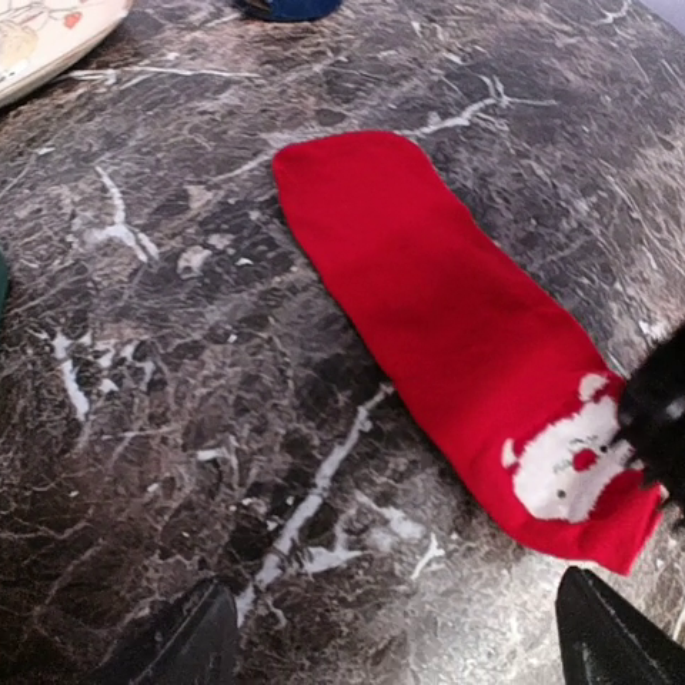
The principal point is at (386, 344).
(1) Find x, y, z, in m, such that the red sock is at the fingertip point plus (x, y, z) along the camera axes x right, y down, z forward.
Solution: (0.039, -0.042, 0.093)
